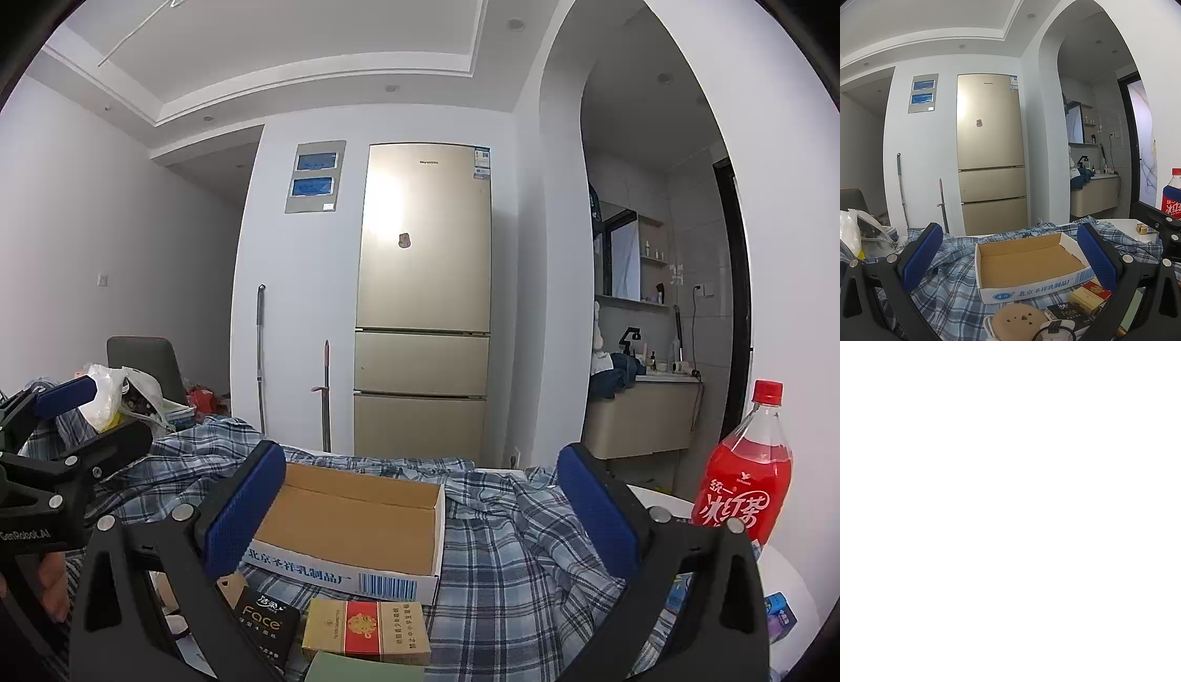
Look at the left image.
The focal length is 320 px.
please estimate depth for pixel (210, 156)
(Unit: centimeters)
Close to 200.7 cm.
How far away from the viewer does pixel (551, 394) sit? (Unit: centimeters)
Looks like 130.3 cm.
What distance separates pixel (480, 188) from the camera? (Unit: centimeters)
I'd say 118.5 cm.
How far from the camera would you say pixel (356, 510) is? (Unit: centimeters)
Its depth is about 37.0 cm.
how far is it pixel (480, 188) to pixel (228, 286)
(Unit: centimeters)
About 326.2 cm.
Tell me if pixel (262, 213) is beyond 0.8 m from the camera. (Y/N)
Y
